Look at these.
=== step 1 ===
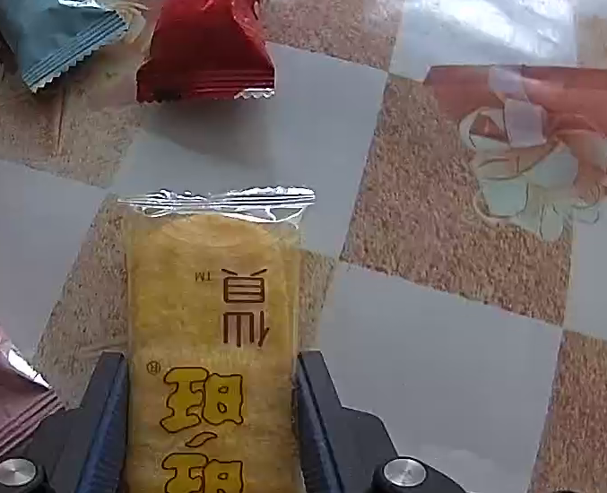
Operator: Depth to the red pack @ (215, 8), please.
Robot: 0.144 m
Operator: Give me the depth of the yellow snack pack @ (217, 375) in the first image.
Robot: 0.111 m
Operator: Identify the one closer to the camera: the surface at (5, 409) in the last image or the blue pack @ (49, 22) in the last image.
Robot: the surface at (5, 409) in the last image
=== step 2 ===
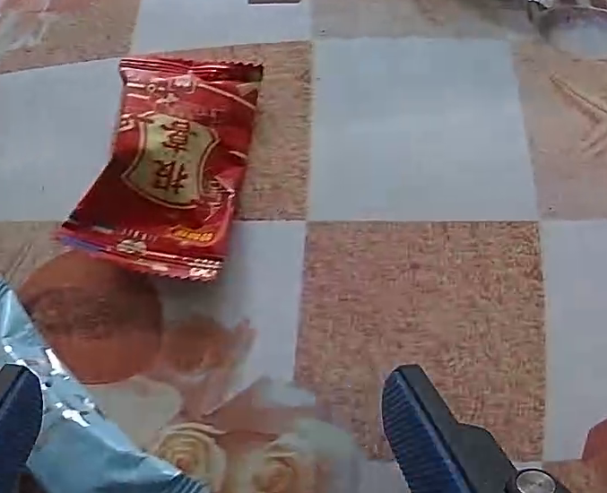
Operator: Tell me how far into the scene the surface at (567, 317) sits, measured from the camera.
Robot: 0.135 m
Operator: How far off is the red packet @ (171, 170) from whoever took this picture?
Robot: 0.145 m
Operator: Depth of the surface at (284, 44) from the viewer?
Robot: 0.174 m
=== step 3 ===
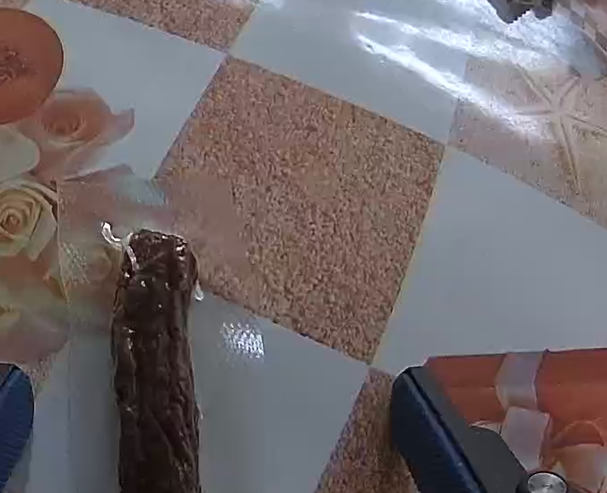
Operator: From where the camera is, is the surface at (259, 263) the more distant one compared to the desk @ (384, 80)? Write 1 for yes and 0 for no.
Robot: 0
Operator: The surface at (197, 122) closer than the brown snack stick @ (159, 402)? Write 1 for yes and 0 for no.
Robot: 0
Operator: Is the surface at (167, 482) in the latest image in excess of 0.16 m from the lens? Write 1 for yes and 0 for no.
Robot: 0
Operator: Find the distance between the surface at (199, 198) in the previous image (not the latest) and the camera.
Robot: 0.151 m
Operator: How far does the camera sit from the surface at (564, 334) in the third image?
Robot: 0.137 m
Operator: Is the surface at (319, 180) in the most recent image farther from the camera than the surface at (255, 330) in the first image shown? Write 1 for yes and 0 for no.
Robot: 1
